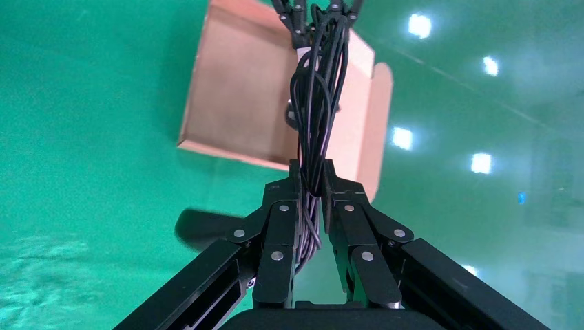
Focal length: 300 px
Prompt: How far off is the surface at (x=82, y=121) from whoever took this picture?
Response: ~38.7 cm.

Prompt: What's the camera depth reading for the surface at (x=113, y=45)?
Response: ~40.4 cm.

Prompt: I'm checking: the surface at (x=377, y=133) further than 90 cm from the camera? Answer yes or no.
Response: No.

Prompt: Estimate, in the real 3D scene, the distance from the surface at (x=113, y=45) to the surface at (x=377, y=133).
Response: ~47.7 cm.

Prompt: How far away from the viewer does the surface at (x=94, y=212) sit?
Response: ~39.3 cm.

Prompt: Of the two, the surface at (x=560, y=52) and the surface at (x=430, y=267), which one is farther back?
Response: The surface at (x=560, y=52).

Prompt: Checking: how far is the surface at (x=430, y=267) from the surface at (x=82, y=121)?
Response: ~44.4 cm.

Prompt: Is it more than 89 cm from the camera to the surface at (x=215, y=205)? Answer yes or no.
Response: No.

